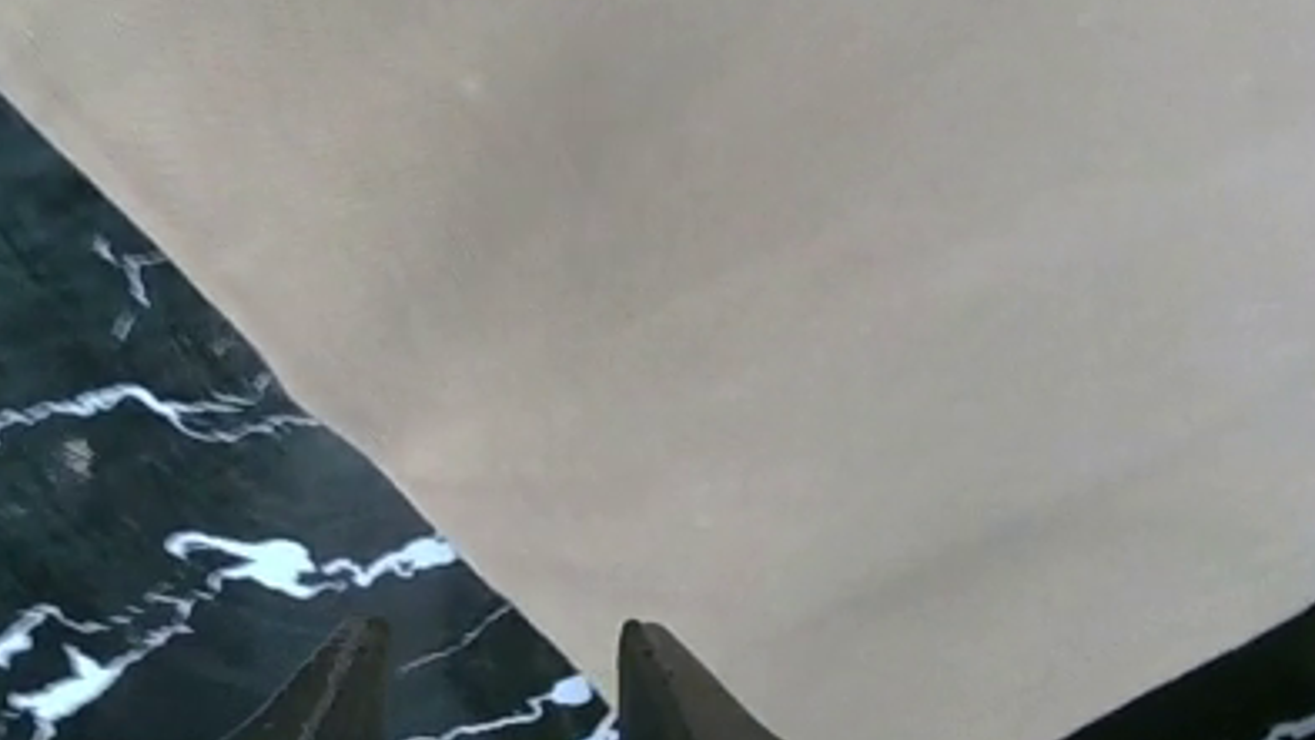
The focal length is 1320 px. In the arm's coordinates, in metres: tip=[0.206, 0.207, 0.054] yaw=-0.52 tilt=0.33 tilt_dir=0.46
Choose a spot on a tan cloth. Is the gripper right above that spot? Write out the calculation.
Tan cloth: at (898, 155)
Where the gripper would land: (445, 441)
Offset right in the image ≈ 0.060 m
Offset up in the image ≈ 0.039 m
Image right, in the arm's axes = (cos(yaw), sin(yaw)) = (cos(-0.52), sin(-0.52)) = (0.868, -0.497)
Image up, in the arm's axes = (-sin(yaw), cos(yaw)) = (0.497, 0.868)
Move = offset right × image right + offset up × image up = 0.060 × (0.868, -0.497) + 0.039 × (0.497, 0.868) = (0.071, 0.004) m
New position = tip + move = (0.206, 0.207) + (0.071, 0.004) = (0.277, 0.211) m
Length of the move = √(0.071² + 0.004²) = 0.071 m
Lined up (within 0.02 m)? 0.071 ≥ 0.02, so no
